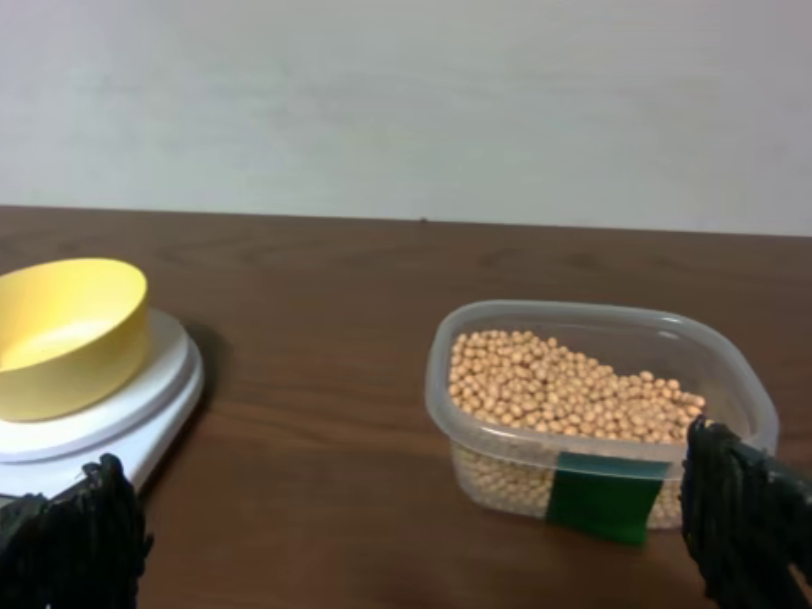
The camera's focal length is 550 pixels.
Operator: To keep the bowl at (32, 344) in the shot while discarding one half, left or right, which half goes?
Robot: Right
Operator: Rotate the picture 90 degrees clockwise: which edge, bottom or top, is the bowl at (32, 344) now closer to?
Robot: Top
